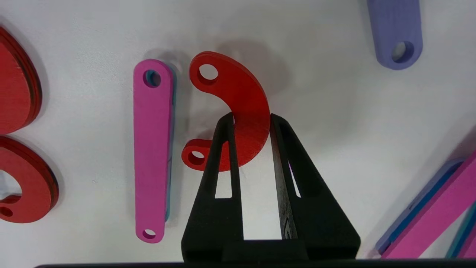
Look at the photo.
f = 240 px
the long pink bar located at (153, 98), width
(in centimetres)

2.1

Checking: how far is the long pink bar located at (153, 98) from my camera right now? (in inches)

5.0

